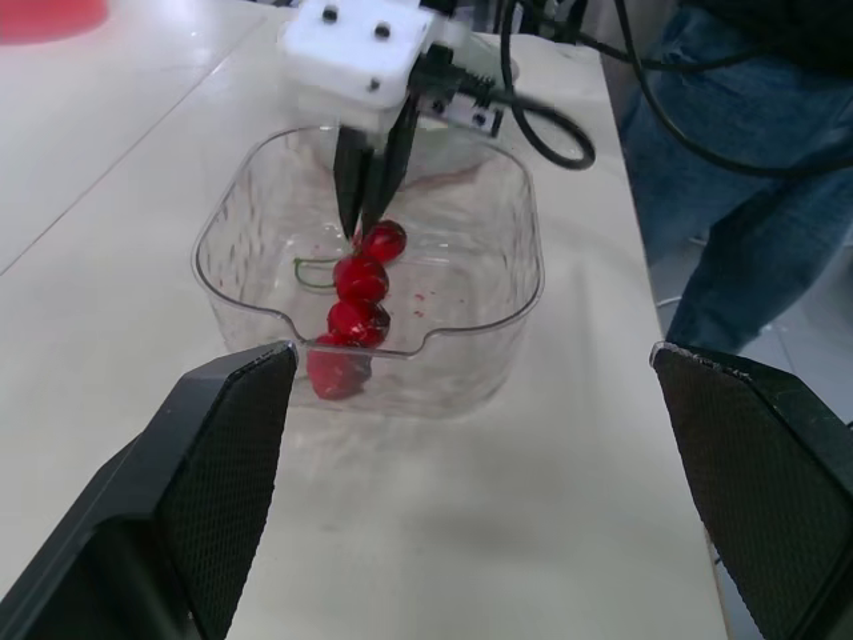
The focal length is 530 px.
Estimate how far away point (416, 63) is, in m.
0.20
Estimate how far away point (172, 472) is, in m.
0.06
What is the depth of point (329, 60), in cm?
18.1
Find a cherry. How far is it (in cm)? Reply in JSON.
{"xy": [360, 276], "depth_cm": 26.8}
